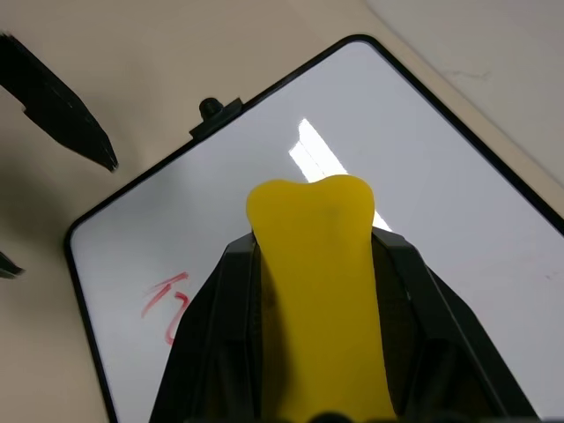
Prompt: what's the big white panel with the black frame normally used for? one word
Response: writing

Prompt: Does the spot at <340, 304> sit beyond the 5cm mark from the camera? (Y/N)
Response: Y

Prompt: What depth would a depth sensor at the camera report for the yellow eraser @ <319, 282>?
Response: 8.8cm

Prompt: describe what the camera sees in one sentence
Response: A black gripper holds a yellow block-like object over a black-framed whiteboard with a few red marks, and another dark pointed part shows at the left edge.

